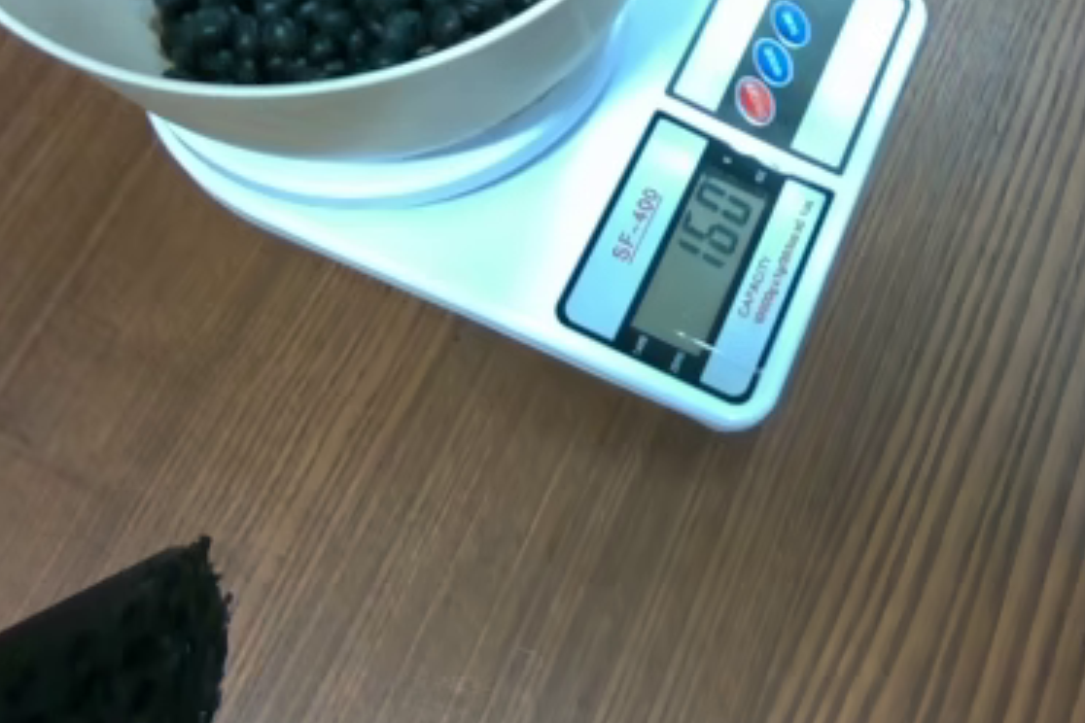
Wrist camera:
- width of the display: 0.021 m
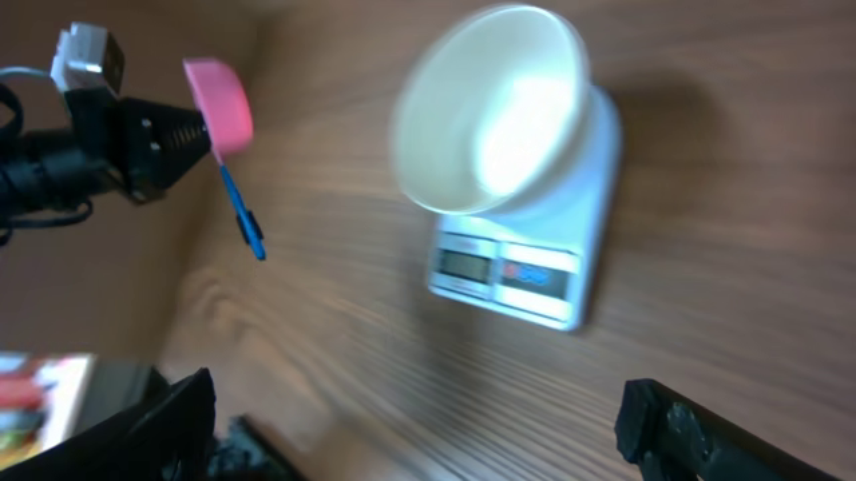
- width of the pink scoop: 0.034 m
